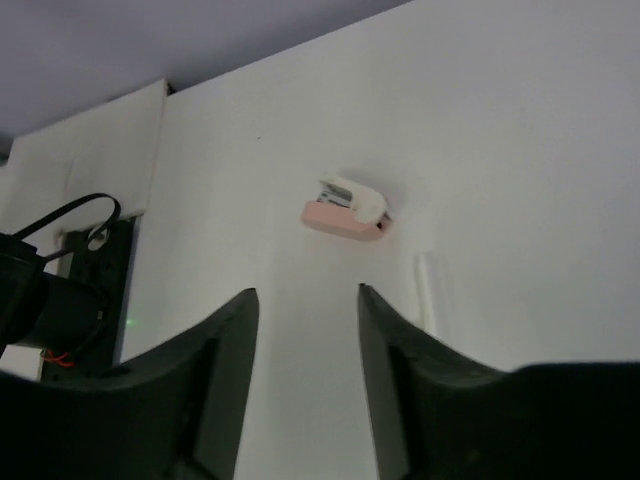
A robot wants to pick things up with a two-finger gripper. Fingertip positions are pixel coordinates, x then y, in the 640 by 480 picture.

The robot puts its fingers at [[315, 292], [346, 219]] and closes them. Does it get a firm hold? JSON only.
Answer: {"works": false, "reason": "finger_hits_object"}

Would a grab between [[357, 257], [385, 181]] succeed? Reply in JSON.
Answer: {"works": true}

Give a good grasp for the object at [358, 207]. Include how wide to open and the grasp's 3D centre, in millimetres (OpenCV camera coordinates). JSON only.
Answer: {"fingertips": [[335, 248], [366, 179]], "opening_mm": 59, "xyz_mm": [22, -22, 298]}

